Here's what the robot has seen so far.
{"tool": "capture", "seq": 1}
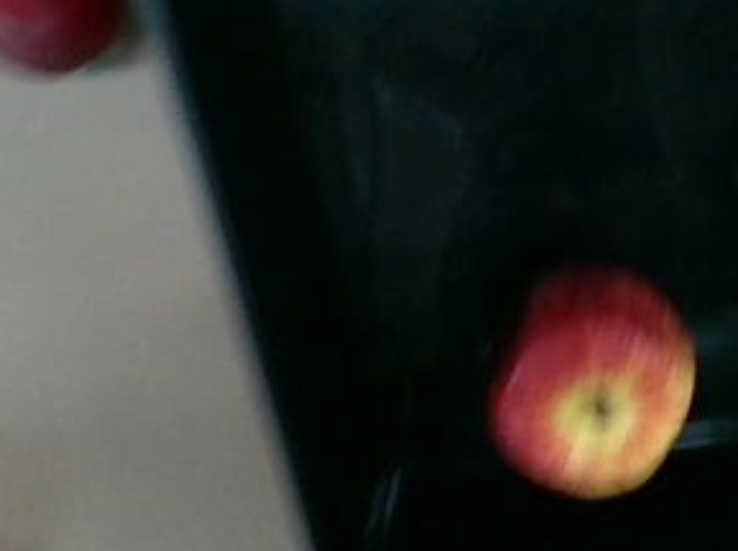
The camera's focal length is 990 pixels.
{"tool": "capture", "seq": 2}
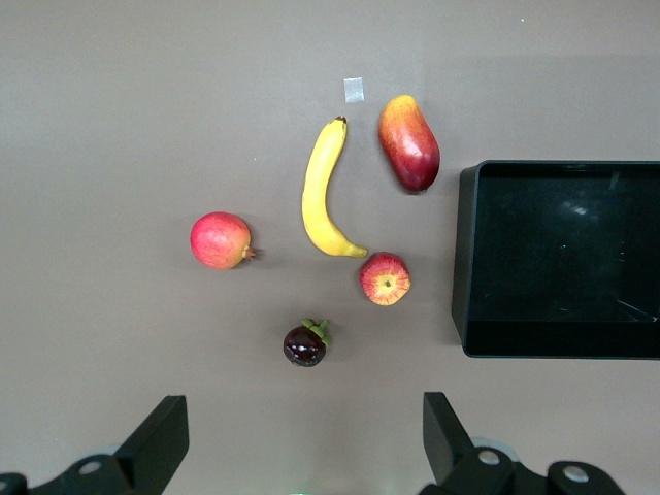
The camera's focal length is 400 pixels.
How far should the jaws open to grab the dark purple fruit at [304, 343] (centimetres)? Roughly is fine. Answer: Maybe 6 centimetres.
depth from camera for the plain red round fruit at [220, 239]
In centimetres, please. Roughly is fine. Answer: Around 51 centimetres.
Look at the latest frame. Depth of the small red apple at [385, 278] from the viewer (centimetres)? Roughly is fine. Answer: Roughly 52 centimetres from the viewpoint.
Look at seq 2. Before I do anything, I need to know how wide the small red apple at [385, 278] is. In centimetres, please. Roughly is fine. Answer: Maybe 7 centimetres.
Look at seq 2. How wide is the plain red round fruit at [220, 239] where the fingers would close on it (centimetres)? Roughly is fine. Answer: My estimate is 8 centimetres.
